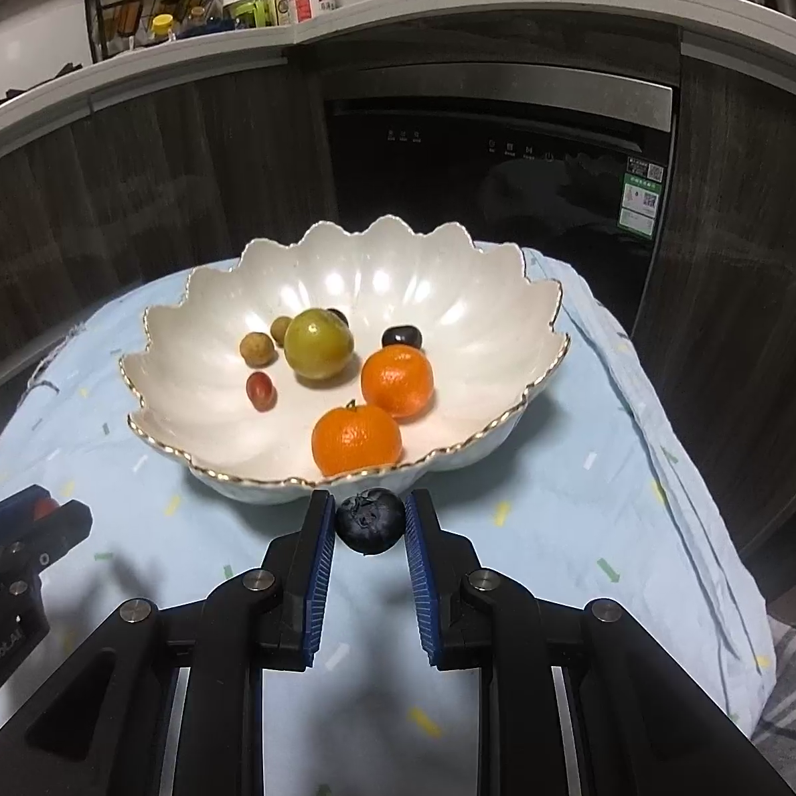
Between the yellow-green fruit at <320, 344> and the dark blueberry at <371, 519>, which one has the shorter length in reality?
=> the dark blueberry
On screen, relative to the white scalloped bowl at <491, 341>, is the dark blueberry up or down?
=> down
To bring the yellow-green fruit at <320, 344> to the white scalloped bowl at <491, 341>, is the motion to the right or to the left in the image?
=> right
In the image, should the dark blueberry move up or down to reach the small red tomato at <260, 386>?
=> up
